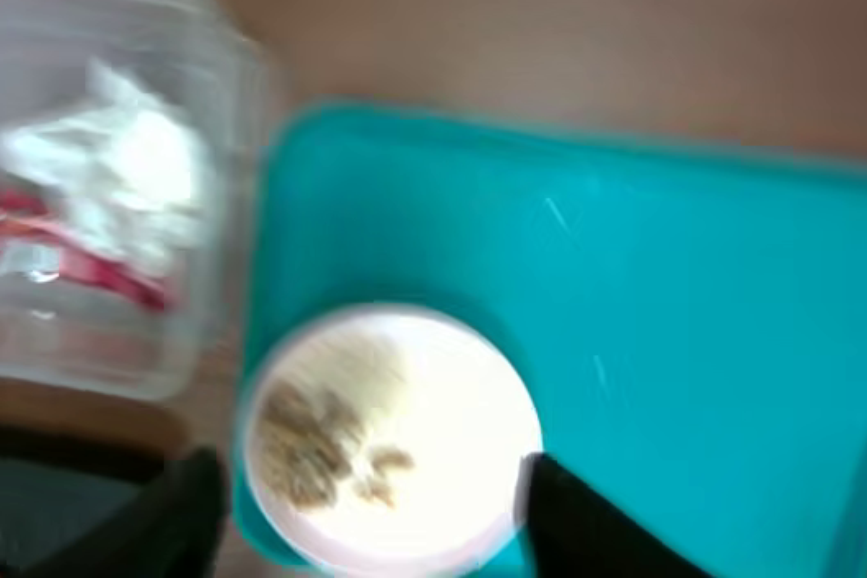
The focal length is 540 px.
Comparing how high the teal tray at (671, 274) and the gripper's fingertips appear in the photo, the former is higher.
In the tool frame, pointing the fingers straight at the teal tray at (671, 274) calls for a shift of 18 centimetres right and 6 centimetres down.
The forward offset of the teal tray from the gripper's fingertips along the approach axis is 22 centimetres.
